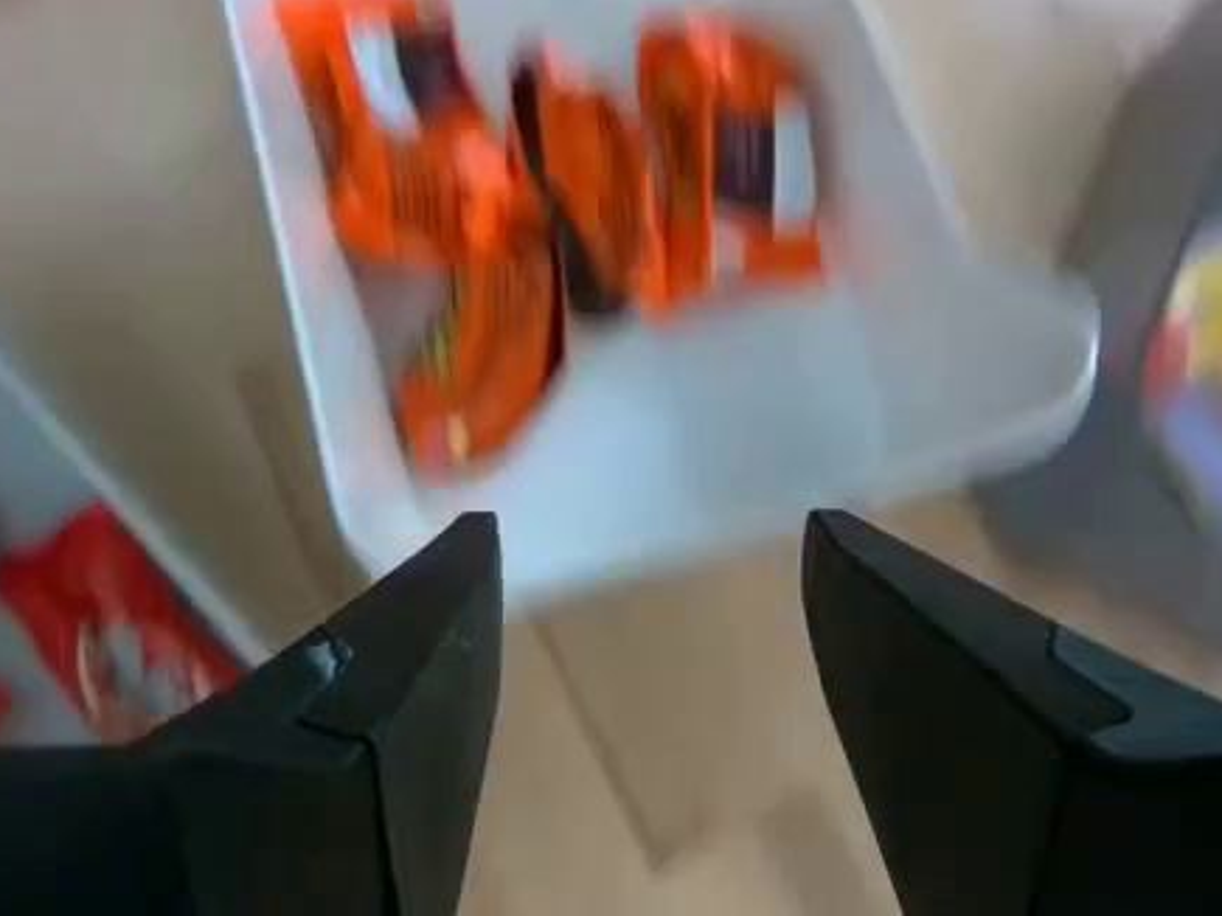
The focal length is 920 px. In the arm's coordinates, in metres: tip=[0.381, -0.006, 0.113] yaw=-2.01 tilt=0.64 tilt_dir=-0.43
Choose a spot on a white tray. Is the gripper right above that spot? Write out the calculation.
White tray: pixel (849, 394)
Spot straight below the gripper: (636, 620)
Gap right in the picture ≈ 0.056 m
Gap up in the picture ≈ 0.057 m
Picture right, in the arm's axes = (cos(yaw), sin(yaw)) = (cos(-2.01), sin(-2.01)) = (-0.425, -0.905)
Picture up, in the arm's axes = (-sin(yaw), cos(yaw)) = (0.905, -0.425)
Move = gap right × picture right + gap up × picture up = 0.056 × (-0.425, -0.905) + 0.057 × (0.905, -0.425) = (0.028, -0.075) m
Target = tip + move = (0.381, -0.006) + (0.028, -0.075) = (0.409, -0.081) m
Length of the move = √(0.028² + (-0.075)²) = 0.080 m
Lined up (within 0.02 m)? 0.080 ≥ 0.02, so no
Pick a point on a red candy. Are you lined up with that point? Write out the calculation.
Red candy: pixel (136, 661)
Spot straight below the gripper: (636, 620)
Gap right in the picture ≈ -0.109 m
Gap up in the picture ≈ -0.012 m
Picture right, in the arm's axes = (cos(yaw), sin(yaw)) = (cos(-2.01), sin(-2.01)) = (-0.425, -0.905)
Picture up, in the arm's axes = (-sin(yaw), cos(yaw)) = (0.905, -0.425)
Move = gap right × picture right + gap up × picture up = -0.109 × (-0.425, -0.905) + (-0.012) × (0.905, -0.425) = (0.035, 0.104) m
Target = tip + move = (0.381, -0.006) + (0.035, 0.104) = (0.416, 0.098) m
Length of the move = √(0.035² + 0.104²) = 0.110 m
Lined up (within 0.02 m)? 0.110 ≥ 0.02, so no
